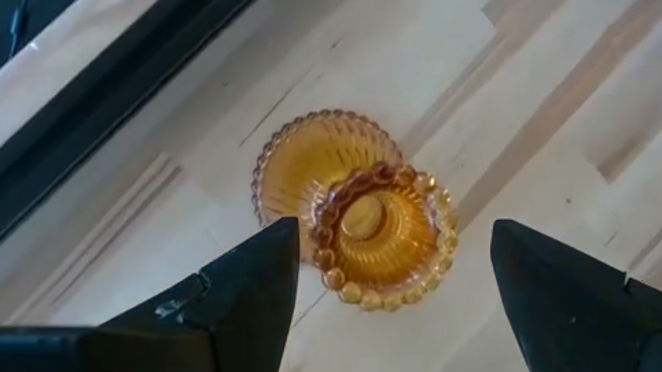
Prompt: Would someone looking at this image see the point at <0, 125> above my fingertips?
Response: Yes.

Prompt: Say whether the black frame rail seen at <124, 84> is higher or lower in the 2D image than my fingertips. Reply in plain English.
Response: In the 2D image, the black frame rail seen at <124, 84> appears higher than the fingertips.

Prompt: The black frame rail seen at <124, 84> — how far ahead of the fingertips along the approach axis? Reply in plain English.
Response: About 70 mm, forward only.

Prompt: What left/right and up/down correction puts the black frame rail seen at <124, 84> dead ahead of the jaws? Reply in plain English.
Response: I'd say 99 mm to the left and 29 mm up.

